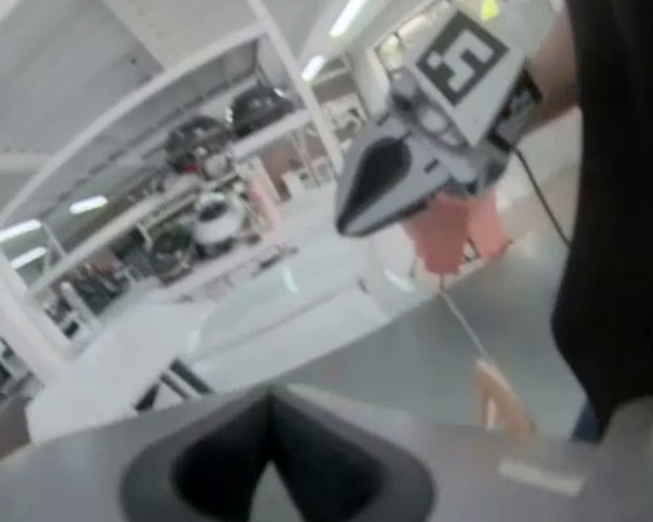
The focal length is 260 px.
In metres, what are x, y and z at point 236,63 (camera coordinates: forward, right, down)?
(1.076, -0.410, -1.016)

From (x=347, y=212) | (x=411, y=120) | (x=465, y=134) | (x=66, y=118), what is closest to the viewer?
(x=465, y=134)

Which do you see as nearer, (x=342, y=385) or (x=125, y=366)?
(x=125, y=366)

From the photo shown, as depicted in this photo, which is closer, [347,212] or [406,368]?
[347,212]

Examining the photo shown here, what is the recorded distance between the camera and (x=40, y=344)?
909 millimetres

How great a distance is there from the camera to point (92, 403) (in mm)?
487

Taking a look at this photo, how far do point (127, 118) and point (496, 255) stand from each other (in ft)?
7.08

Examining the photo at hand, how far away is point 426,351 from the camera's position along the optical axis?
4.014 feet

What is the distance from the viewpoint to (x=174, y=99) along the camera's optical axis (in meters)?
1.05

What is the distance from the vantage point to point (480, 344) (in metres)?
1.12

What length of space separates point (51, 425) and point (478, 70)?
3.687 feet

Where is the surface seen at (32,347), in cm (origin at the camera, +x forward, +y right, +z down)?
(85.6, -164.3, 52.8)

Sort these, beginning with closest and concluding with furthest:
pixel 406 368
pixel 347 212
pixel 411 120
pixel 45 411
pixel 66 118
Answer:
pixel 411 120 < pixel 347 212 < pixel 45 411 < pixel 406 368 < pixel 66 118

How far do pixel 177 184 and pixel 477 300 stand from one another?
61.41 inches

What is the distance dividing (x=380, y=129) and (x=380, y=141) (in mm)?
10

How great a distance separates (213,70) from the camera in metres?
0.99

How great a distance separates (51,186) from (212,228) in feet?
3.09

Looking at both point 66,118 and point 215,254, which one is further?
point 66,118

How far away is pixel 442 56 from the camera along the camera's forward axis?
143 mm

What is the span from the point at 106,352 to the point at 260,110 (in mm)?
1182

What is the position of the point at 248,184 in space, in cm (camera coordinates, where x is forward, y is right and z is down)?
(110.1, -34.1, -34.6)

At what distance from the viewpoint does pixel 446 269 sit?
1.60 m

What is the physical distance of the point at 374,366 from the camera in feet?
4.12
